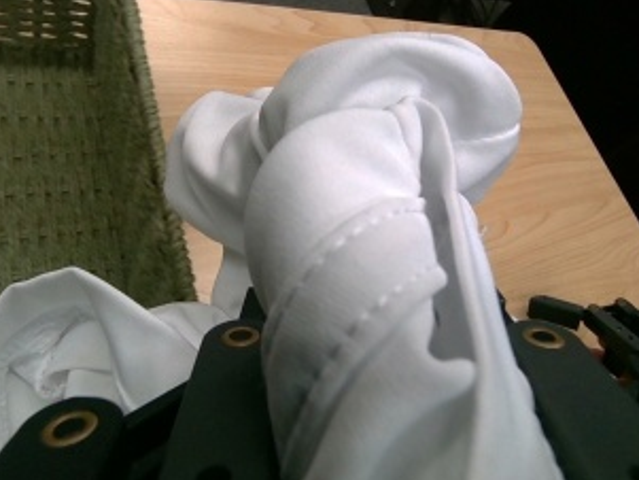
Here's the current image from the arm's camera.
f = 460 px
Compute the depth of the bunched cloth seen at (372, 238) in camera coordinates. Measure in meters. About 0.067 m.
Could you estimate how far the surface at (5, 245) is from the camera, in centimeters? About 25.0 cm.
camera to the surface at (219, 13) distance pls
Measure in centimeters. About 39.3 cm.
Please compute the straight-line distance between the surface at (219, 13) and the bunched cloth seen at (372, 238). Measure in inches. About 15.4 in.
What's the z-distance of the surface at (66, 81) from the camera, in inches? About 11.9 in.
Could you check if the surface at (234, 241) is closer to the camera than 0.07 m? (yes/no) No.
